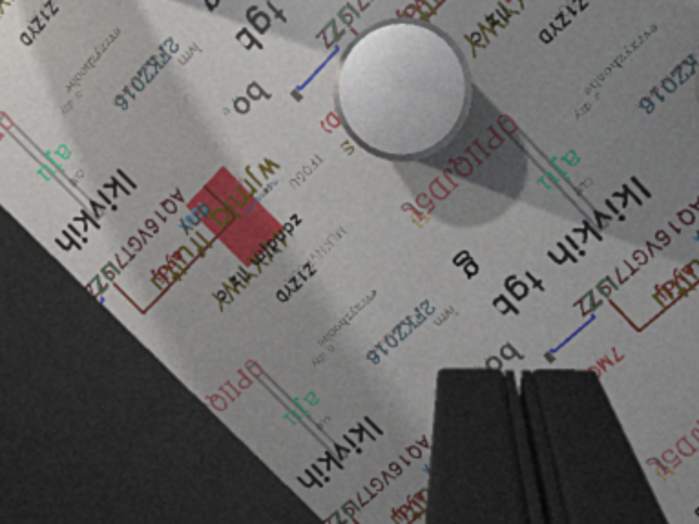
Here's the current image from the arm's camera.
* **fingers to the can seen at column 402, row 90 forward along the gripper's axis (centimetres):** 27
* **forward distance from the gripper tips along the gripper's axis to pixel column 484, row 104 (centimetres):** 37
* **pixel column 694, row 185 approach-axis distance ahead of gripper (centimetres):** 34
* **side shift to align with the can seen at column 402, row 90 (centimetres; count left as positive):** 2
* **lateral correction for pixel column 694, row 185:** right
